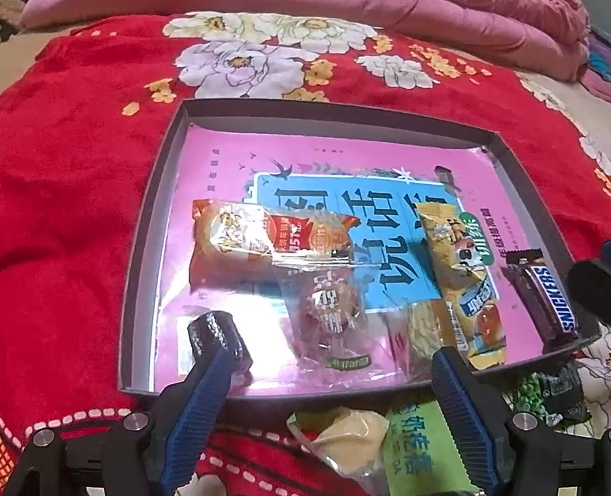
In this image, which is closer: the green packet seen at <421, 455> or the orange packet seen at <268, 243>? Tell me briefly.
The green packet, by the look of it.

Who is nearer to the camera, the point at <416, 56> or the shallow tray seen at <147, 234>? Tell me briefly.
It looks like the shallow tray seen at <147, 234> is nearer.

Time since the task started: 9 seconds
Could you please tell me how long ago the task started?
9 seconds ago.

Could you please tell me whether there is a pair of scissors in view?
No, there are no scissors in view.

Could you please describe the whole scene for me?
A shallow tray with a dark rim and a pink and blue printed base sits on a red floral fabric. Several wrapped snacks are inside it, and a few more packets lie just outside its near edge. Dark gripper fingers are visible at the bottom of the view.

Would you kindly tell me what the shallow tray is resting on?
The tray is resting on a red fabric with a floral pattern.

